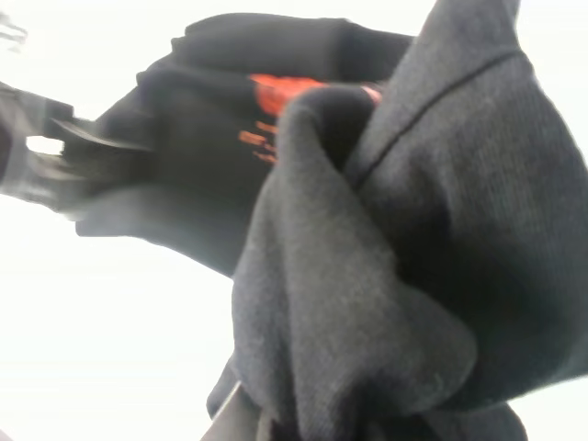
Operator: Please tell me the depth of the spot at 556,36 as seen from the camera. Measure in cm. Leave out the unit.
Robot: 24.5
